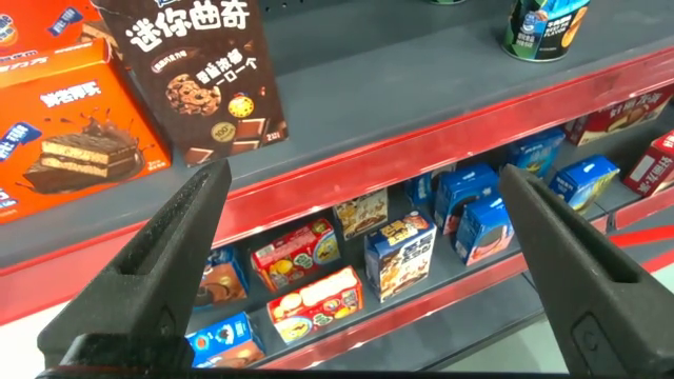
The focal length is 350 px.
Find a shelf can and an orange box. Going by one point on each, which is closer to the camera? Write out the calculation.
Shelf can: at (546, 20), depth ≈ 32.4 cm
Orange box: at (80, 143), depth ≈ 23.4 cm
Compare the depths: 23.4 < 32.4
Closer: orange box
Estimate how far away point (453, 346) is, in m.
0.866
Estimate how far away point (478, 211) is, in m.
0.566
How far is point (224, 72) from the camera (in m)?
0.227
